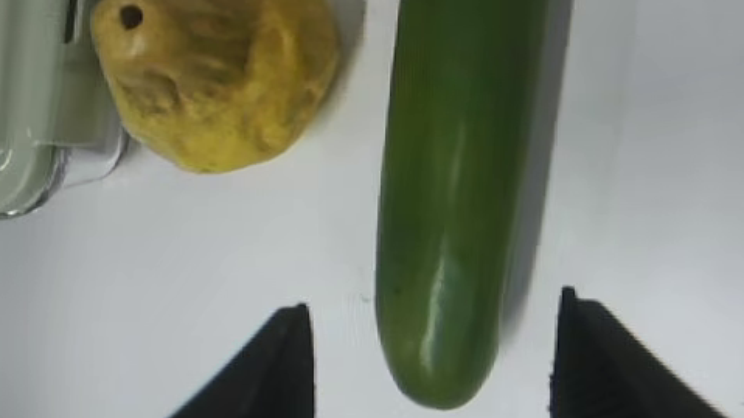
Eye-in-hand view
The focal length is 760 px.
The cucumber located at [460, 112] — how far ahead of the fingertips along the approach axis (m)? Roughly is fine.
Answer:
0.09 m ahead.
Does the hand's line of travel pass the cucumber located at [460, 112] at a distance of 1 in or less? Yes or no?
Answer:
yes
